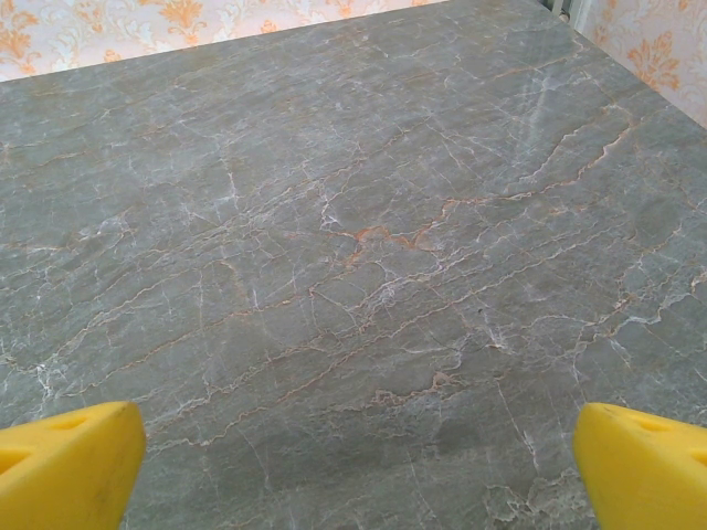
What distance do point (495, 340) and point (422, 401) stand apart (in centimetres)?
3.9

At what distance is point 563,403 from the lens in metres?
0.155

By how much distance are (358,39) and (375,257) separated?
0.238m

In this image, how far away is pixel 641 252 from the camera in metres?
0.195

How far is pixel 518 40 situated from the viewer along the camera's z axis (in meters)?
0.332

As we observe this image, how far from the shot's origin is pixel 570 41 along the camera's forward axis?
32.5 centimetres

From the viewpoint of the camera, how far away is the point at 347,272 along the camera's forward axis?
0.662ft

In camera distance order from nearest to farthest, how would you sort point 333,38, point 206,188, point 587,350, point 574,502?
1. point 574,502
2. point 587,350
3. point 206,188
4. point 333,38

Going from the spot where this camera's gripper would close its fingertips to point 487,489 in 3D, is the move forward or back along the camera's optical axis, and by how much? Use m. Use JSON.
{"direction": "forward", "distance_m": 0.047}

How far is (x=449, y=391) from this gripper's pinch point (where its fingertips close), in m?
0.077

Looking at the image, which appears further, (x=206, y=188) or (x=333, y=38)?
(x=333, y=38)

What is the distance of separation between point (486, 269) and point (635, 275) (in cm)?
6.4

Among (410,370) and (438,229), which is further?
(438,229)

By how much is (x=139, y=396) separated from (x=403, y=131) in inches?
7.96

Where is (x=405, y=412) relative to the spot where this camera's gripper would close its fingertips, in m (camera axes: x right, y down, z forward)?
(0.017, 0.020, 0.065)

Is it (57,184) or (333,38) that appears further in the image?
(333,38)

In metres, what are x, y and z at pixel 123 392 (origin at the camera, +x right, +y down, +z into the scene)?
(-0.095, 0.053, 0.172)

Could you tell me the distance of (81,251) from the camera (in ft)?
0.738

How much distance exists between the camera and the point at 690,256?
0.626 ft

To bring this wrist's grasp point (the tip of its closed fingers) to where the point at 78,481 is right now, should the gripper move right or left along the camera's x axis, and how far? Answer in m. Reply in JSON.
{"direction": "left", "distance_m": 0.049}

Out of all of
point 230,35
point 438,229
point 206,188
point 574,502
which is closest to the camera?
point 574,502

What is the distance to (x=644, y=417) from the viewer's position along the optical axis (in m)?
0.082

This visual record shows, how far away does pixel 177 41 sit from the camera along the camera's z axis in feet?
1.253

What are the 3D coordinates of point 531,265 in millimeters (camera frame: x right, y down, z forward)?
(79, 2, 195)

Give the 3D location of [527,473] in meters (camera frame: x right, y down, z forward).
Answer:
(0.056, 0.070, 0.142)

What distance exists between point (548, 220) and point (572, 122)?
0.088 meters

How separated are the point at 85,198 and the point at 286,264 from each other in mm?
140
